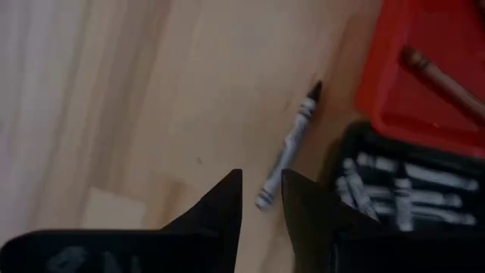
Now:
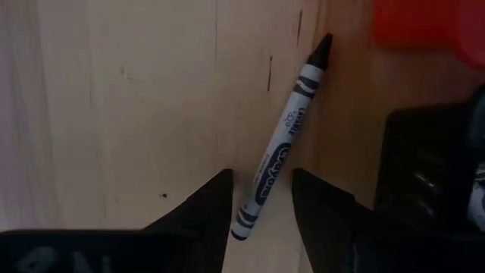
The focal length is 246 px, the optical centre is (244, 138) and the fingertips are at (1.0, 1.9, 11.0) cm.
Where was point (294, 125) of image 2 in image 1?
[296, 135]
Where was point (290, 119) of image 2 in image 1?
[295, 131]
